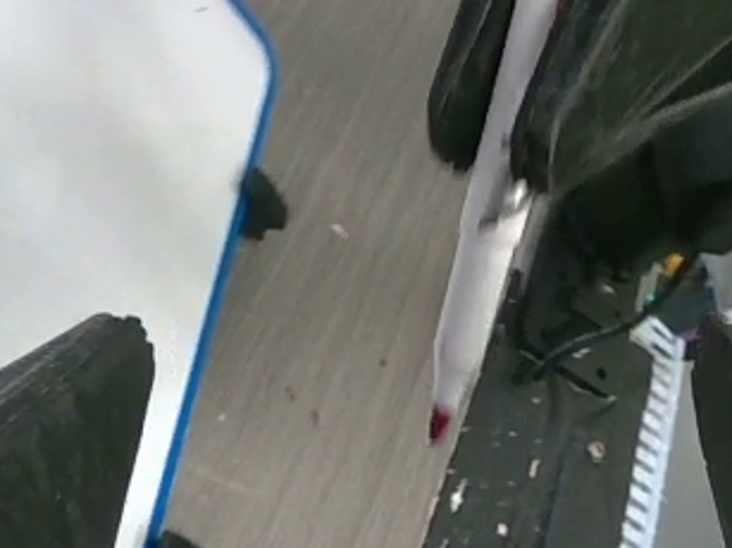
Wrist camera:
<question>Depth of the spot at pixel (x=337, y=384) from the viewer (mm)? Tell me briefly.</question>
<answer>About 427 mm.</answer>
<question>Depth estimate for the spot at pixel (x=704, y=496), please. Report lengths in mm. Tell me briefly.</question>
<answer>Around 520 mm.</answer>
<question>Tell me the distance from the viewpoint to the spot at pixel (x=325, y=115). Report lengths in mm. Tell me briefly.</question>
<answer>Depth: 478 mm.</answer>
<question>The spot at pixel (x=325, y=115) from the spot at pixel (x=363, y=184), distance (mm)? Answer in a sentence.</question>
<answer>The distance is about 41 mm.</answer>
<question>Is the spot at pixel (x=363, y=184) or is the spot at pixel (x=523, y=165) the farther one from the camera? Tell me briefly.</question>
<answer>The spot at pixel (x=363, y=184).</answer>
